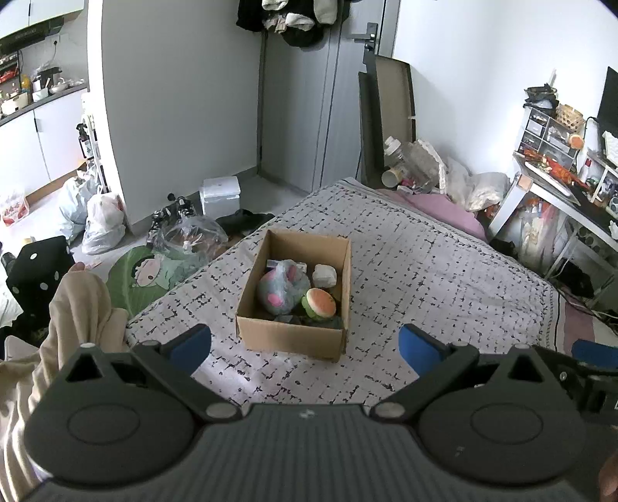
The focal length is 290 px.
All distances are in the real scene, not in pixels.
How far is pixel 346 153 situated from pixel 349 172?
0.315 feet

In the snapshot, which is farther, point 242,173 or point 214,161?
point 242,173

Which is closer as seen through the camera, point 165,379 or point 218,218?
point 165,379

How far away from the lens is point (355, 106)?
3.933 feet

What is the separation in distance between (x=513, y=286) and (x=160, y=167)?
58.04 inches

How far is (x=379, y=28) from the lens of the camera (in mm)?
903

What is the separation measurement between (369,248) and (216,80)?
1200mm

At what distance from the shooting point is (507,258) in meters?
0.618

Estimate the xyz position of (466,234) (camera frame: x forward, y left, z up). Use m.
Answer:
(0.690, -0.435, 0.063)

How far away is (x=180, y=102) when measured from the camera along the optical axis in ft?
3.679

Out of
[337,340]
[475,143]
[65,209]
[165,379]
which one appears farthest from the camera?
[65,209]

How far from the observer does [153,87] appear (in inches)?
38.00

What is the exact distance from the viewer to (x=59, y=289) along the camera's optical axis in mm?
367

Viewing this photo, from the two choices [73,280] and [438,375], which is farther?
[73,280]

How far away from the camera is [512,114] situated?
2.524 ft

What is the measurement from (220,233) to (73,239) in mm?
854

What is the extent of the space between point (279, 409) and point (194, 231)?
128.3 cm

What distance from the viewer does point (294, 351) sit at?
1.320ft

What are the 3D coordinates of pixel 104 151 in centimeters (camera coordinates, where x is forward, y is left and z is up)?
(103.5, 94.1, 49.5)

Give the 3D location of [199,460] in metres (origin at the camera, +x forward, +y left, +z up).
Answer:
(0.042, 0.020, -0.039)

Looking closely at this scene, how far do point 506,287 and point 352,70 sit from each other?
3.632 feet

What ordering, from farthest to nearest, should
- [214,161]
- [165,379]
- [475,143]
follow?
[214,161], [475,143], [165,379]

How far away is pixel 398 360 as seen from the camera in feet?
1.357
